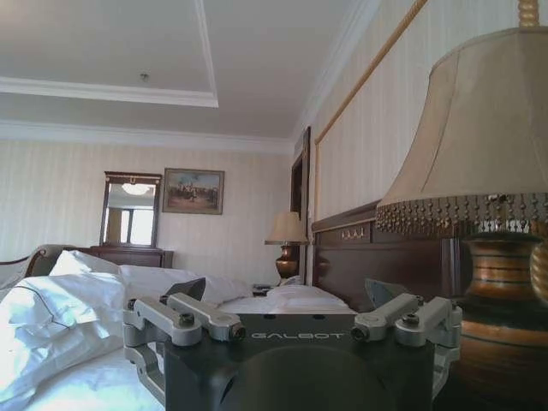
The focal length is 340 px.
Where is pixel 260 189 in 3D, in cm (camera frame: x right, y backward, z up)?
(-13.3, -457.6, 25.0)

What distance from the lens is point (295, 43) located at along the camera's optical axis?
250.8cm

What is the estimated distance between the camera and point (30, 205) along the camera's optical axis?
4259mm

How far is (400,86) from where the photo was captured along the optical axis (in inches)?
58.60

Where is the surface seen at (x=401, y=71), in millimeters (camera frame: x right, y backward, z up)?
(582, -1489, 609)

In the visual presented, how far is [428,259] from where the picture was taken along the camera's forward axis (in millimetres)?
1110

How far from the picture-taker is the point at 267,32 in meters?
2.378

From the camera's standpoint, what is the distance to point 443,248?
1013 millimetres

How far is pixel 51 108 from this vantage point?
12.584 ft

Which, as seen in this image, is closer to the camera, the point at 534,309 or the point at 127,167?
the point at 534,309

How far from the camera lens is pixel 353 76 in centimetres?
217.9

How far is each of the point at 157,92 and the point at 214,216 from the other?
5.529ft

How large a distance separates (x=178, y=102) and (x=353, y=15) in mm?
2112

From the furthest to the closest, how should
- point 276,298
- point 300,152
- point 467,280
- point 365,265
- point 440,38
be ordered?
1. point 300,152
2. point 276,298
3. point 365,265
4. point 440,38
5. point 467,280

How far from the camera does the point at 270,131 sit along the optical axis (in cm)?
436.9

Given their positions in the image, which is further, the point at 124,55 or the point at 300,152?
the point at 300,152

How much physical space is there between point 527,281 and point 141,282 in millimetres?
1433

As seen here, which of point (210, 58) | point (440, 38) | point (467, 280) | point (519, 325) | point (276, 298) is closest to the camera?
point (519, 325)

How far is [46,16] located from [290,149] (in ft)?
9.869

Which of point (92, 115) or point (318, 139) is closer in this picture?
point (318, 139)

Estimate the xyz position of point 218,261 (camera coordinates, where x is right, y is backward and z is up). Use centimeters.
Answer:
(-67.8, -440.9, -70.2)

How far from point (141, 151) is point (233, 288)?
297.3 centimetres

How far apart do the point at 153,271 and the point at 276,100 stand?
94.84 inches
